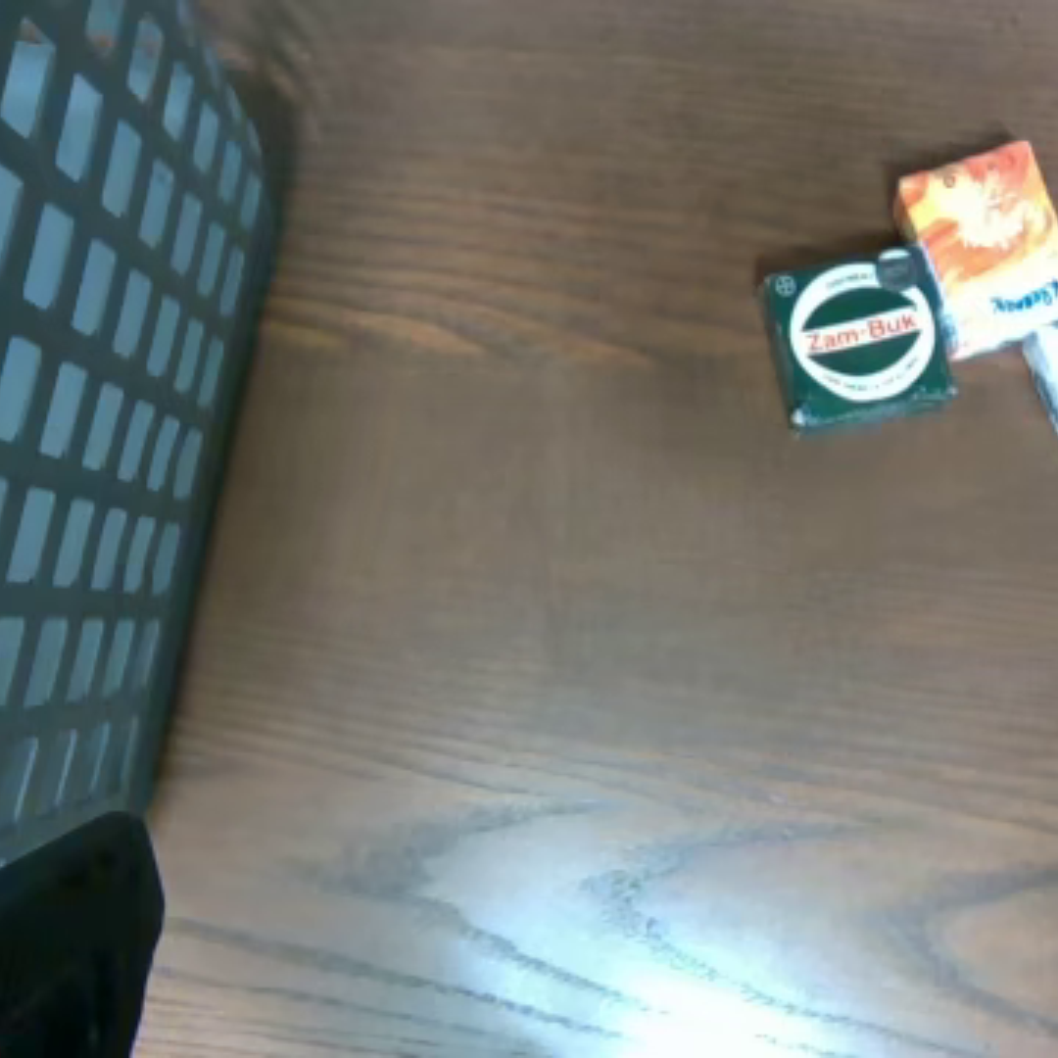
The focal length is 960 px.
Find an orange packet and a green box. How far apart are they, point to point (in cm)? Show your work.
Orange packet: pixel (974, 210), depth ≈ 37.2 cm
Green box: pixel (856, 333), depth ≈ 37.1 cm
Difference across the image ≈ 6.7 cm
Depth difference = 37.2 - 37.1 = 0.1 cm
Straight-line distance = √(difference across the image² + depth difference²) = √(6.7² + 0.1²) = 6.7 cm
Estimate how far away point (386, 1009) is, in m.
0.377
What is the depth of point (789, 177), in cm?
40.7
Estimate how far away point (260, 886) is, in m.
0.386
